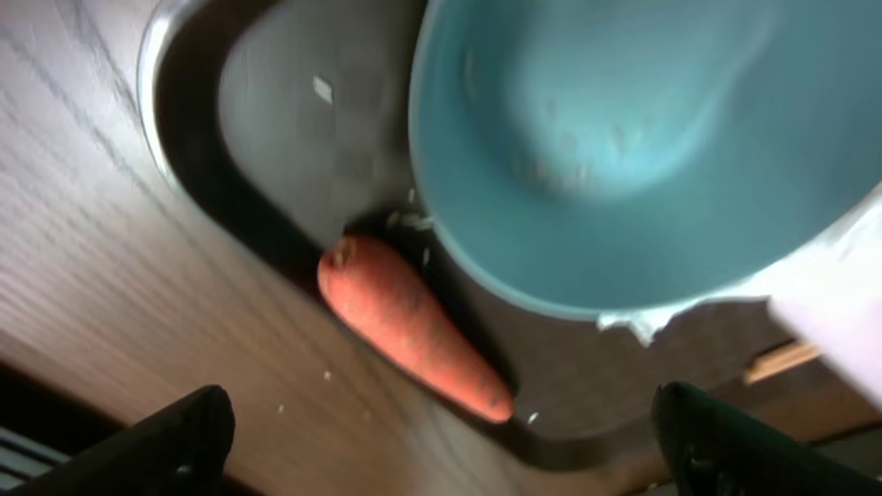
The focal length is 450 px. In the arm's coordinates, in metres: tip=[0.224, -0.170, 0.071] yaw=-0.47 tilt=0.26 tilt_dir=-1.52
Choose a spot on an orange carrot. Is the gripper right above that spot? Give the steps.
Orange carrot: pixel (375, 291)
Spot straight below the gripper: (413, 203)
Error right in the picture ≈ -0.015 m
Error up in the picture ≈ -0.017 m
Picture right, in the arm's axes = (cos(yaw), sin(yaw)) = (cos(-0.47), sin(-0.47)) = (0.892, -0.453)
Picture up, in the arm's axes = (-sin(yaw), cos(yaw)) = (0.453, 0.892)
Move = error right × picture right + error up × picture up = -0.015 × (0.892, -0.453) + (-0.017) × (0.453, 0.892) = (-0.021, -0.008) m
Target = tip + move = (0.224, -0.170) + (-0.021, -0.008) = (0.203, -0.178) m
Length of the move = √((-0.021)² + (-0.008)²) = 0.022 m
Lined up (within 0.02 m)? 0.022 ≥ 0.02, so no
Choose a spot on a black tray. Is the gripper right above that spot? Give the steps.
Black tray: pixel (317, 181)
Spot straight below the gripper: (413, 203)
Error right in the picture ≈ -0.032 m
Error up in the picture ≈ 0.010 m
Picture right, in the arm's axes = (cos(yaw), sin(yaw)) = (cos(-0.47), sin(-0.47)) = (0.892, -0.453)
Picture up, in the arm's axes = (-sin(yaw), cos(yaw)) = (0.453, 0.892)
Move = error right × picture right + error up × picture up = -0.032 × (0.892, -0.453) + 0.010 × (0.453, 0.892) = (-0.024, 0.023) m
Target = tip + move = (0.224, -0.170) + (-0.024, 0.023) = (0.200, -0.147) m
Length of the move = √((-0.024)² + 0.023²) = 0.033 m
Lined up (within 0.02 m)? 0.033 ≥ 0.02, so no
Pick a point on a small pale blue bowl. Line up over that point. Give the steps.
Small pale blue bowl: pixel (648, 132)
Spot straight below the gripper: (413, 203)
Error right in the picture ≈ 0.076 m
Error up in the picture ≈ 0.025 m
Picture right, in the arm's axes = (cos(yaw), sin(yaw)) = (cos(-0.47), sin(-0.47)) = (0.892, -0.453)
Picture up, in the arm's axes = (-sin(yaw), cos(yaw)) = (0.453, 0.892)
Move = error right × picture right + error up × picture up = 0.076 × (0.892, -0.453) + 0.025 × (0.453, 0.892) = (0.079, -0.012) m
Target = tip + move = (0.224, -0.170) + (0.079, -0.012) = (0.303, -0.182) m
Length of the move = √(0.079² + (-0.012)²) = 0.080 m
Lined up to begin with (within 0.02 m)? 0.080 ≥ 0.02, so no
